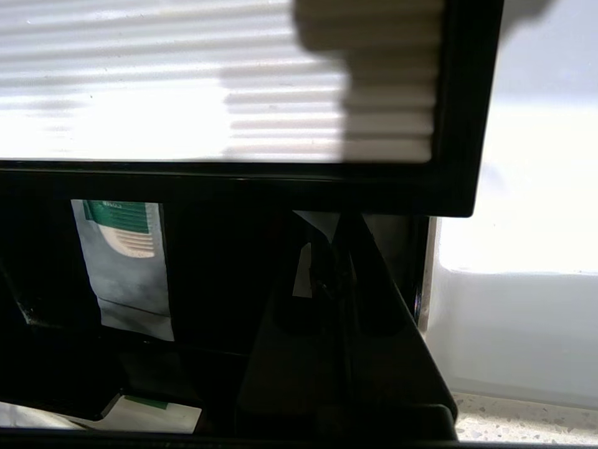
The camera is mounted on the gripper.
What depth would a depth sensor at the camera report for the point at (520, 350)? 26.0 centimeters
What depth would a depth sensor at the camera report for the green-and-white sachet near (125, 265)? 17.8 centimeters
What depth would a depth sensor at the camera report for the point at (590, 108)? 23.3 centimeters
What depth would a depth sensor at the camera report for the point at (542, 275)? 26.8 centimeters
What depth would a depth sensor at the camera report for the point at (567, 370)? 25.1 centimeters
